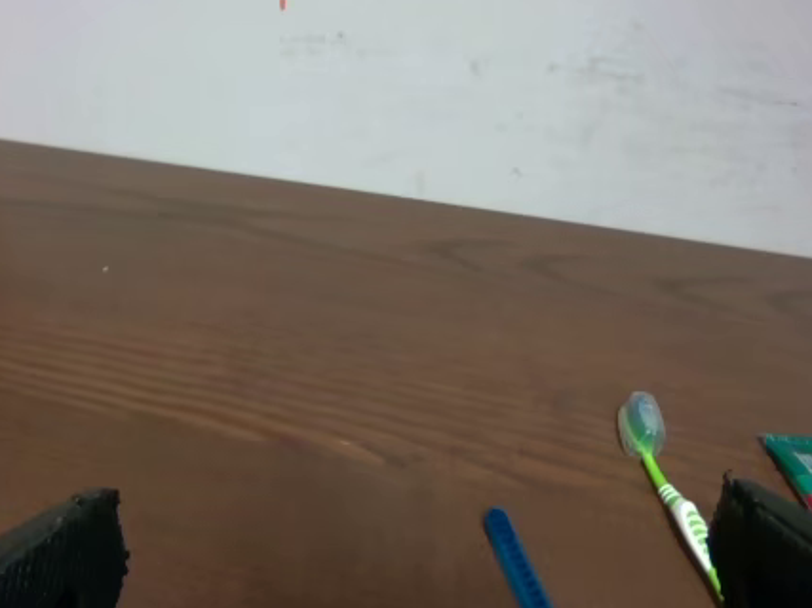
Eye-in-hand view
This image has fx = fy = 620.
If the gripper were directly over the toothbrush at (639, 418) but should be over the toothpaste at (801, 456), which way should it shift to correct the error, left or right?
right
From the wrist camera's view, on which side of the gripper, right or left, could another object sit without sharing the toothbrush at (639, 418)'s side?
left
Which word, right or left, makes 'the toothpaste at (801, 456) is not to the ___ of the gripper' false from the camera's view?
right
